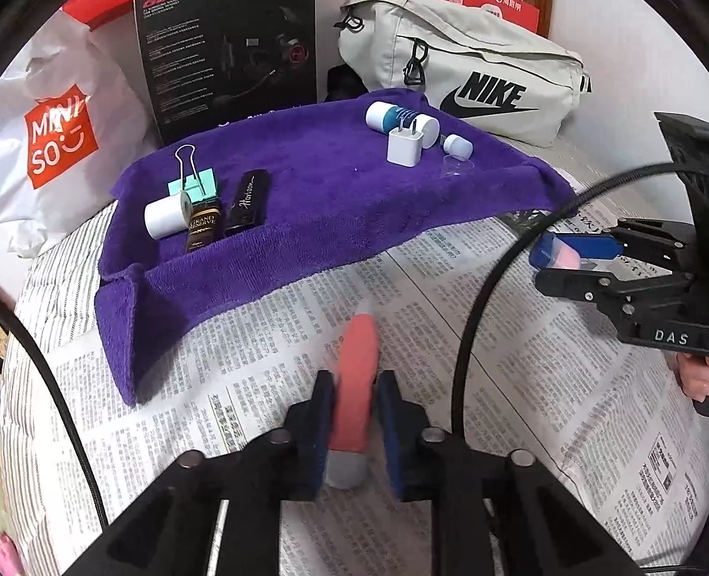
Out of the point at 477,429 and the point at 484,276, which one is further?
the point at 484,276

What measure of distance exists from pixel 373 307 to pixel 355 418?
0.062 m

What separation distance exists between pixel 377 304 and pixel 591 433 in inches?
5.38

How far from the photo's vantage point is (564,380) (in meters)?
0.120

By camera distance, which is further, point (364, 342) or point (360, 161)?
point (360, 161)

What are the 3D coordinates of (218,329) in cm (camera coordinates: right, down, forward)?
(-7.2, 2.1, 14.2)

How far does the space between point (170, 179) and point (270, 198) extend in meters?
0.125

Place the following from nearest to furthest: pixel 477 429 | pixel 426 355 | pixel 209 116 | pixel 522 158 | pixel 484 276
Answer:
pixel 477 429
pixel 426 355
pixel 484 276
pixel 522 158
pixel 209 116

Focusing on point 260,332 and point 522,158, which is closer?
point 260,332

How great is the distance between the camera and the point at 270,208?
0.660 ft

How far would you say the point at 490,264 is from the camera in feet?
0.573

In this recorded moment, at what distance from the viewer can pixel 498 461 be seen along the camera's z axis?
0.067 metres

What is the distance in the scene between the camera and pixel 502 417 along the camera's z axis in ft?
0.367

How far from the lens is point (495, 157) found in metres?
0.234

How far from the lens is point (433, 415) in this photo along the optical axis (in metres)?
0.115

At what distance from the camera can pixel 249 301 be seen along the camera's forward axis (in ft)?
0.502

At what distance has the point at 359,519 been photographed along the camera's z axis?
0.283ft

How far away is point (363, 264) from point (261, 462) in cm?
12.7

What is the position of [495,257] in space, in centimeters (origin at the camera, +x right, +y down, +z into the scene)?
(9.3, -2.1, 17.9)

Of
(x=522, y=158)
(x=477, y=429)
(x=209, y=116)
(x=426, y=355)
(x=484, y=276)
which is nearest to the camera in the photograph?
(x=477, y=429)

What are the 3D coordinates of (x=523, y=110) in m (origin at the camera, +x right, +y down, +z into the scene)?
(0.228, -0.247, 0.296)

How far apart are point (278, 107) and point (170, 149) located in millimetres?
155

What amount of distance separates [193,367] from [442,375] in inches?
4.79
